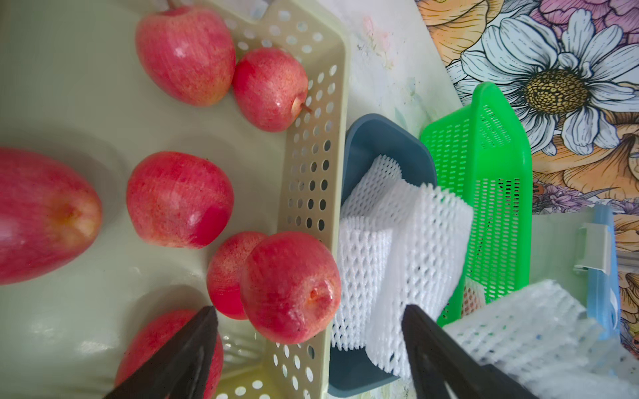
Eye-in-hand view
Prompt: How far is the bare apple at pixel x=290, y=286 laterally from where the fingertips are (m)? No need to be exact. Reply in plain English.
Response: About 0.01 m to the left.

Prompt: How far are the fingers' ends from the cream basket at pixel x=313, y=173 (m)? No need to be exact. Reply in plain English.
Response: Roughly 0.12 m.

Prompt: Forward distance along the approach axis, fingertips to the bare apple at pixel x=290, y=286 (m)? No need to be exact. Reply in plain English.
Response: About 0.02 m.

